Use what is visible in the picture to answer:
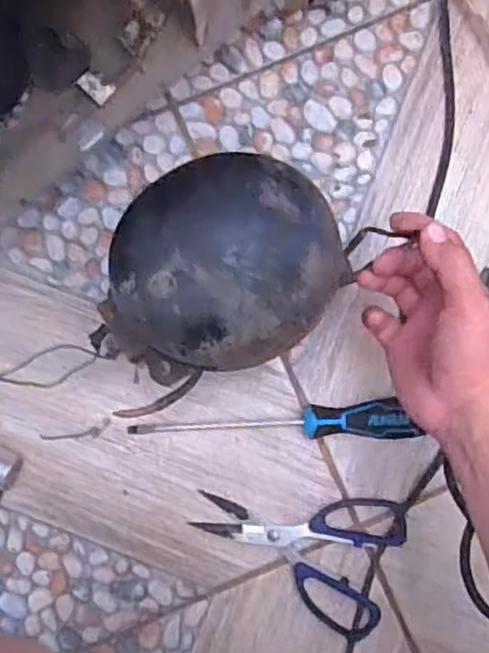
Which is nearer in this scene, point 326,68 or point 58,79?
point 58,79

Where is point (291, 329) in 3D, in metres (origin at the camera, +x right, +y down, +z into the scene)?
(0.030, 0.002, 0.433)

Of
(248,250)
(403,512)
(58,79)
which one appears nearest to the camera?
(248,250)

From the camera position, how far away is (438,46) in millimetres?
620

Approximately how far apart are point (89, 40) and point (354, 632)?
0.53 meters

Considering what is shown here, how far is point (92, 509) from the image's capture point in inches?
22.93

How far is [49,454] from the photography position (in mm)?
581

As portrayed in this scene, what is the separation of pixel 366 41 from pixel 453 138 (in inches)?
4.67

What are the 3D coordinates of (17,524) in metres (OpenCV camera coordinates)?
(-0.193, 0.168, 0.582)

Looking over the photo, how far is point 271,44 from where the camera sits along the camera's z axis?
620 millimetres

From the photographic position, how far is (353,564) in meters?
0.58

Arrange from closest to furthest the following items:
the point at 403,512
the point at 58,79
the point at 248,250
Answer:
1. the point at 248,250
2. the point at 58,79
3. the point at 403,512

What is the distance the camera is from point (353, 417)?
0.57 meters

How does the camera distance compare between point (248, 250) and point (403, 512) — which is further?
point (403, 512)

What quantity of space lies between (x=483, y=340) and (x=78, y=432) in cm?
35.1

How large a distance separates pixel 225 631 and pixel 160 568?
0.250 ft

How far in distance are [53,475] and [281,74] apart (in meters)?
0.41

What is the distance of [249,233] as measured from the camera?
427 mm

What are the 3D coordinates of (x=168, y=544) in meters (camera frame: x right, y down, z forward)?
(-0.064, 0.185, 0.580)

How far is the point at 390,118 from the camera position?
0.62 m

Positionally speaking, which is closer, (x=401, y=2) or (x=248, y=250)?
(x=248, y=250)

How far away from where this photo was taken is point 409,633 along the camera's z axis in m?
0.58

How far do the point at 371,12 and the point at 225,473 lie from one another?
0.43m
